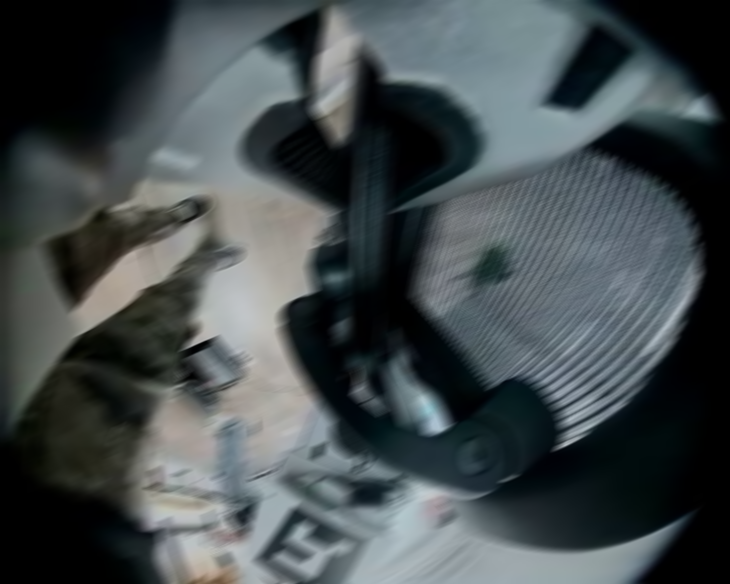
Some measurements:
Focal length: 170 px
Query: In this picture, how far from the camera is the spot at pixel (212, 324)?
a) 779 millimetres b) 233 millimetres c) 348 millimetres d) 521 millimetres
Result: a) 779 millimetres
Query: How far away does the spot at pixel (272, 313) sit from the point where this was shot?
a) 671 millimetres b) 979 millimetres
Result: b) 979 millimetres
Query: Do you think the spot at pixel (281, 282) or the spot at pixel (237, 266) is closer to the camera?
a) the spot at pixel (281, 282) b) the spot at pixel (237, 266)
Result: b) the spot at pixel (237, 266)
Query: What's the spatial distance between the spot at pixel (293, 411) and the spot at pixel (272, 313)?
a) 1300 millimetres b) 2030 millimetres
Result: a) 1300 millimetres
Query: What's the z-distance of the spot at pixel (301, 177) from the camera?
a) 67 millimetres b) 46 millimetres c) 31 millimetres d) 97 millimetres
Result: a) 67 millimetres
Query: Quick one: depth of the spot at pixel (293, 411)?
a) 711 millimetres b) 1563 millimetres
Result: b) 1563 millimetres
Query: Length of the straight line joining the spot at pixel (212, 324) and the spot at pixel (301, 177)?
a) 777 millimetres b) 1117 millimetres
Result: b) 1117 millimetres
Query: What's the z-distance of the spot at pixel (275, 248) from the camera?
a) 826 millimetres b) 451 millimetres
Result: a) 826 millimetres
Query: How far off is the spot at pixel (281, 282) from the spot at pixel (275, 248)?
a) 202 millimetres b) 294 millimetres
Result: a) 202 millimetres
